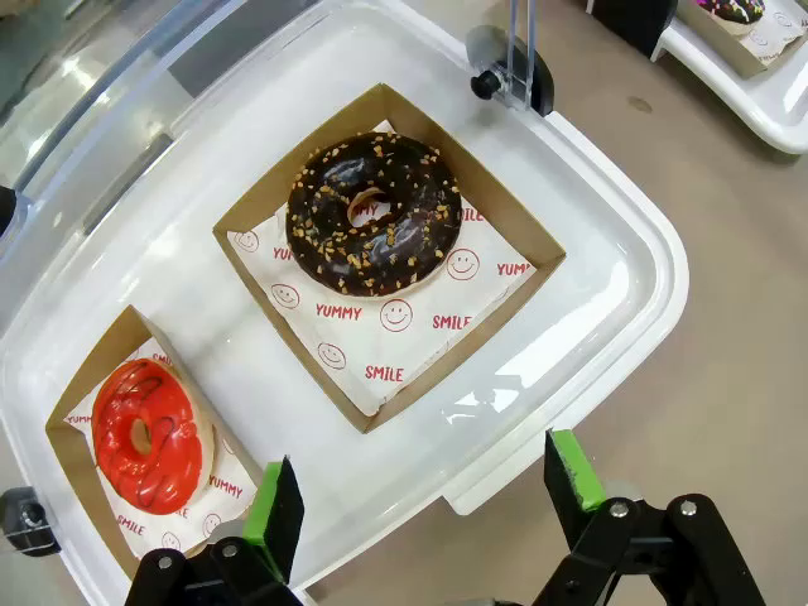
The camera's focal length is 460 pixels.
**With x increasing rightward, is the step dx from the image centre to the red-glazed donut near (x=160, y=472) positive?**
no

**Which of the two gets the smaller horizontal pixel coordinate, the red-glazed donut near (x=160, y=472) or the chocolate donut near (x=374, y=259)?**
the red-glazed donut

